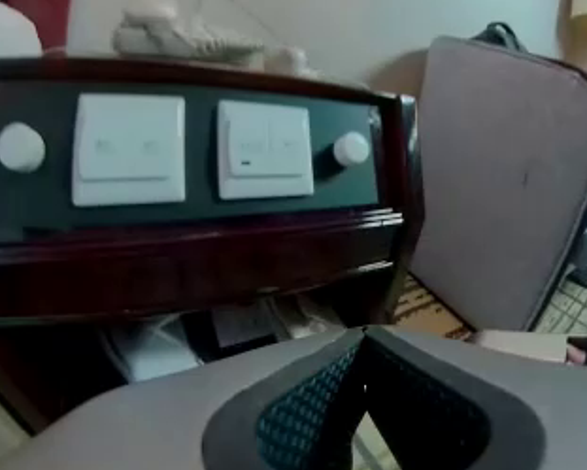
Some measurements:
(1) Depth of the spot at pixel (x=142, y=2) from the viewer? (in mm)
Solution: 220
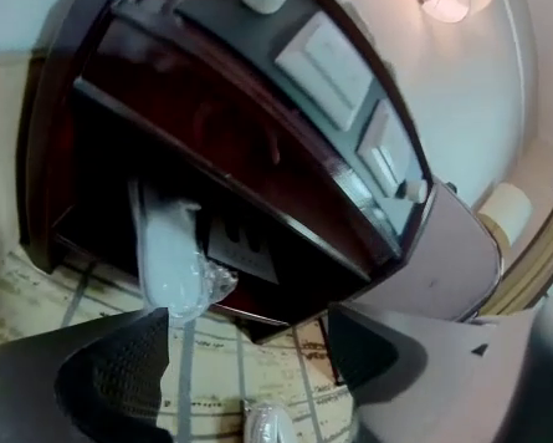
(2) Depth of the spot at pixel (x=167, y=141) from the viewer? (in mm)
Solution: 117
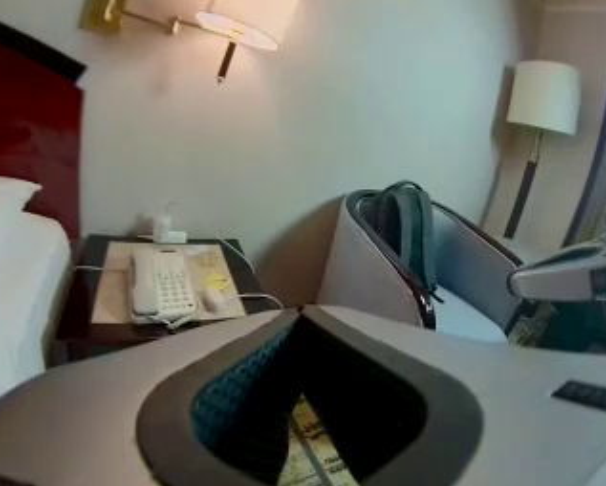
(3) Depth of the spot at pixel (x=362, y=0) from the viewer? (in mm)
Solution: 811
